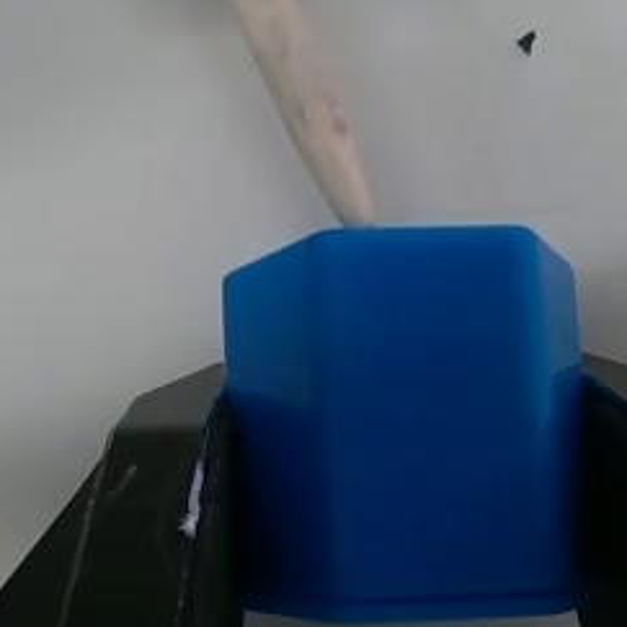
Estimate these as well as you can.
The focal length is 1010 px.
Give the depth of the small blue plastic block relative to the camera.
(A) 77 mm
(B) 127 mm
=> (A) 77 mm
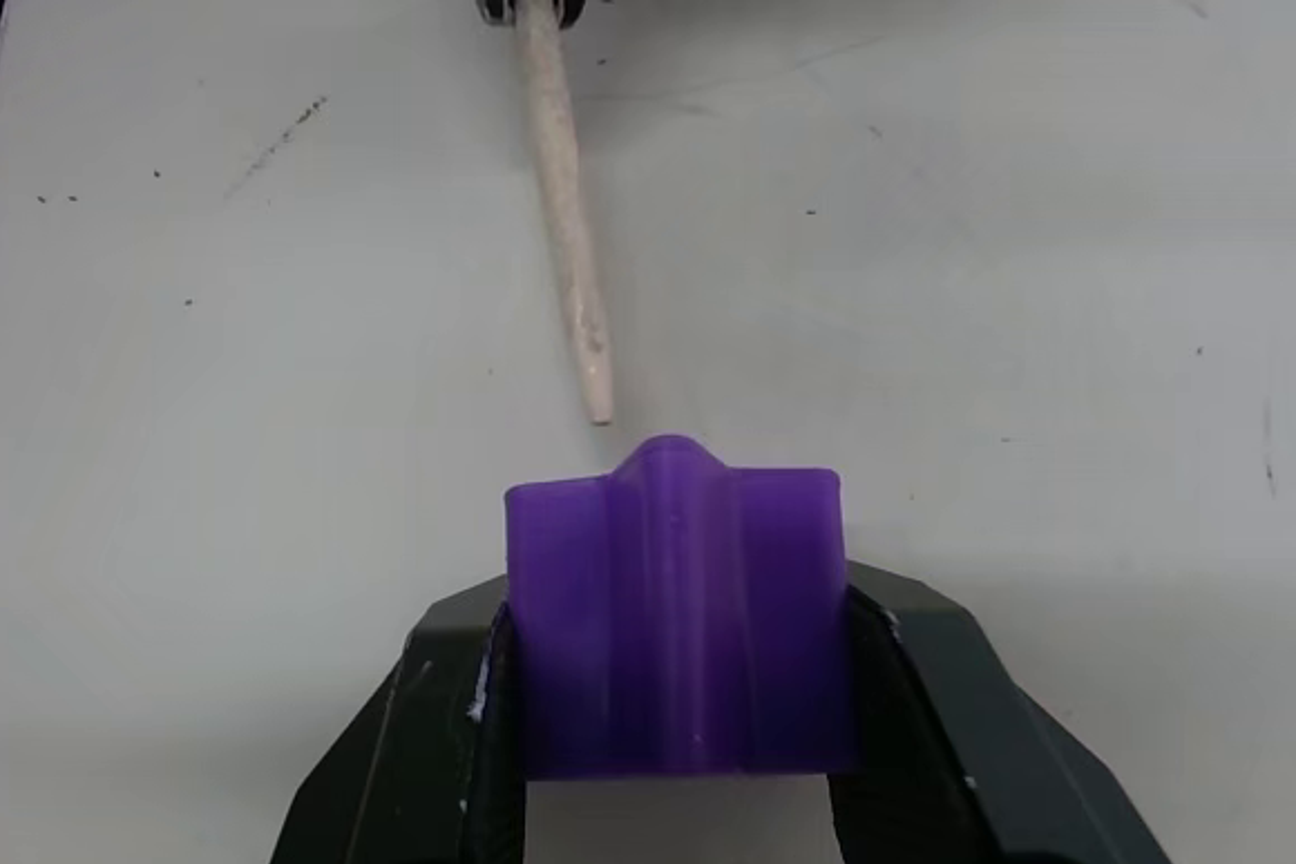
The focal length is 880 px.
Give the depth of the purple block relative to the camera.
(A) 75 mm
(B) 187 mm
(C) 118 mm
=> (A) 75 mm
